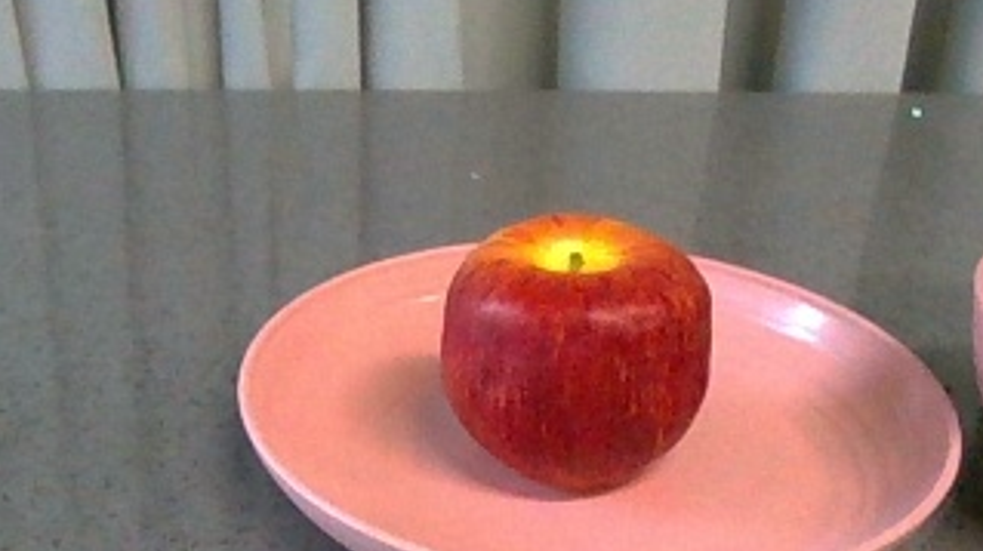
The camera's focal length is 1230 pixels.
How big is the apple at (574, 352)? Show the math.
True size ≈ 7.3 cm
Opposite edges: (565, 487), (585, 217)
Size in the image = √((585 − 565)² + (487 − 217)²) = 271 px
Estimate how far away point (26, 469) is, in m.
0.353
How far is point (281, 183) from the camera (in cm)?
57.0
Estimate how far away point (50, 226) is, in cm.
52.2
